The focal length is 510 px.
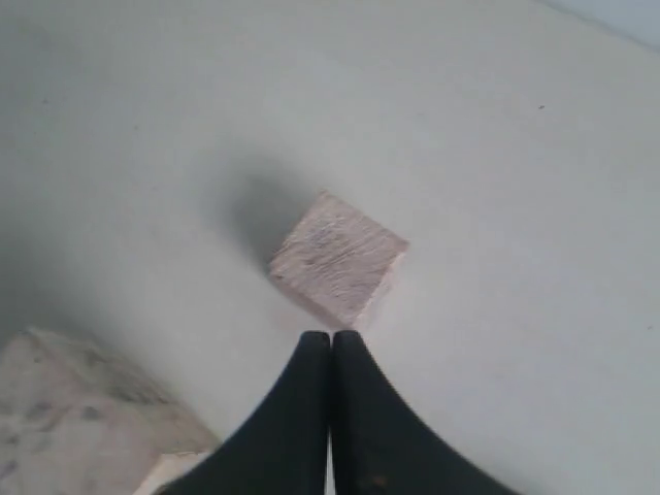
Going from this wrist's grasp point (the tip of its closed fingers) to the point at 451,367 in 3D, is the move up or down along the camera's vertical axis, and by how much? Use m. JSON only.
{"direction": "down", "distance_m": 0.038}

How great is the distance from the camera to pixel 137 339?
0.271 meters

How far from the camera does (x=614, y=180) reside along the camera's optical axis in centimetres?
28.3

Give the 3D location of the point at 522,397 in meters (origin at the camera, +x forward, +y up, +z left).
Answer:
(0.247, -0.082, -0.093)

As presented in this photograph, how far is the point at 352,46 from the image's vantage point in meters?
0.331

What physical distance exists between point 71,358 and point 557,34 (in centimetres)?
32.2

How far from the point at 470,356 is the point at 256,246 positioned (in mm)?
127

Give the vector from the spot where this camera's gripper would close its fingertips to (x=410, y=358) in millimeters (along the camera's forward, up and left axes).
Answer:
(137, -35, -42)

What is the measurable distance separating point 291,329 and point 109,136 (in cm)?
16.9

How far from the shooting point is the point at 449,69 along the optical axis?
0.318 meters

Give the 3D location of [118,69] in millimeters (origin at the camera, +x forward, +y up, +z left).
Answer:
(339, 104, 139)

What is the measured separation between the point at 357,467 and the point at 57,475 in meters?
0.155

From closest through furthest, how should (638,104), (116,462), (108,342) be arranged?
(116,462) → (108,342) → (638,104)

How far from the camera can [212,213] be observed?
0.295 m

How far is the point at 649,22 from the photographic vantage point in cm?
30.4

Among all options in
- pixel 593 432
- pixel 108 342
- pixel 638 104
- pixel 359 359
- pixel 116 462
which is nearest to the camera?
pixel 359 359

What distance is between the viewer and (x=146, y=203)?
0.301 metres

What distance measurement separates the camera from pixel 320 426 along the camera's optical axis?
7.9 cm

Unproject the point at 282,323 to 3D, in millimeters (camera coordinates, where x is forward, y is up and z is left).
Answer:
(269, -51, 25)

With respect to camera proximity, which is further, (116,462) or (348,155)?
(348,155)

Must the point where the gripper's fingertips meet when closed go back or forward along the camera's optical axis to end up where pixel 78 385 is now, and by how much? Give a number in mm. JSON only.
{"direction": "forward", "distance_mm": 72}

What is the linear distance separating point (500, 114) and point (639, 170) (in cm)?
8.1

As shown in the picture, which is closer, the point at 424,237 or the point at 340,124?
the point at 424,237

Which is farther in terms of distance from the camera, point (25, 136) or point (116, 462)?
point (25, 136)

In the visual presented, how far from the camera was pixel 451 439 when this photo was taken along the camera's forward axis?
242 mm

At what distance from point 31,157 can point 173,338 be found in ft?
0.501

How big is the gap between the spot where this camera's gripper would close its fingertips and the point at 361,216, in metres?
0.118
